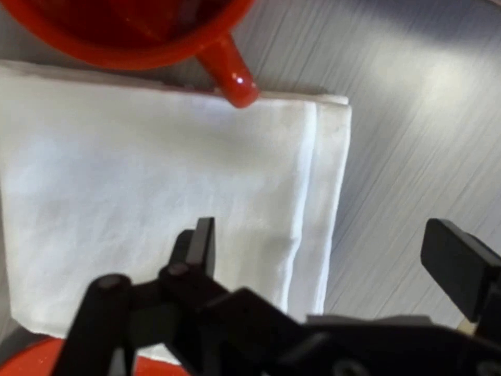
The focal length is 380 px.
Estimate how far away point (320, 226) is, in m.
0.190
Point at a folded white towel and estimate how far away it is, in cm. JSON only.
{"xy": [145, 172], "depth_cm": 18.7}
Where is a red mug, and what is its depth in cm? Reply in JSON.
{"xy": [135, 55], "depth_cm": 13.1}
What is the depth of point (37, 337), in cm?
24.9
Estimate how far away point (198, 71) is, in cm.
19.0
